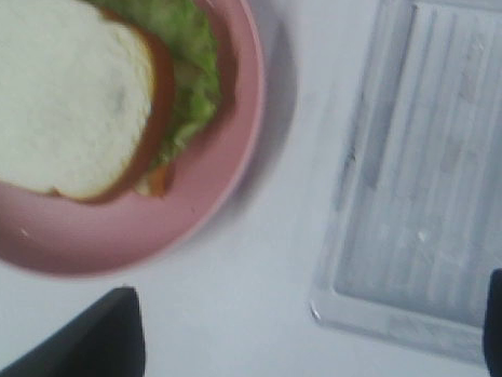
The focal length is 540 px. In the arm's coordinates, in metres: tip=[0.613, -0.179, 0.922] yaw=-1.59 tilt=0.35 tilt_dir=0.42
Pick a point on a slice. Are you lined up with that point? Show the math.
Slice: pixel (67, 88)
Spot straight below the gripper: (345, 219)
Error right in the image ≈ -0.135 m
Error up in the image ≈ 0.068 m
Image right, in the arm's axes = (cos(yaw), sin(yaw)) = (cos(-1.59), sin(-1.59)) = (-0.019, -1.000)
Image up, in the arm's axes = (-sin(yaw), cos(yaw)) = (1.000, -0.019)
Move = error right × image right + error up × image up = -0.135 × (-0.019, -1.000) + 0.068 × (1.000, -0.019) = (0.071, 0.134) m
Target = tip + move = (0.613, -0.179) + (0.071, 0.134) = (0.684, -0.045) m
Distance to move = √(0.071² + 0.134²) = 0.152 m
Lined up (within 0.02 m)? 0.152 ≥ 0.02, so no
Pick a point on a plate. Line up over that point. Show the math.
Plate: pixel (57, 237)
Spot straight below the gripper: (345, 219)
Error right in the image ≈ -0.164 m
Error up in the image ≈ -0.012 m
Image right, in the arm's axes = (cos(yaw), sin(yaw)) = (cos(-1.59), sin(-1.59)) = (-0.019, -1.000)
Image up, in the arm's axes = (-sin(yaw), cos(yaw)) = (1.000, -0.019)
Move = error right × image right + error up × image up = -0.164 × (-0.019, -1.000) + (-0.012) × (1.000, -0.019) = (-0.009, 0.164) m
Target = tip + move = (0.613, -0.179) + (-0.009, 0.164) = (0.604, -0.015) m
Distance to move = √((-0.009)² + 0.164²) = 0.164 m
Lined up already (within 0.02 m)? 0.164 ≥ 0.02, so no
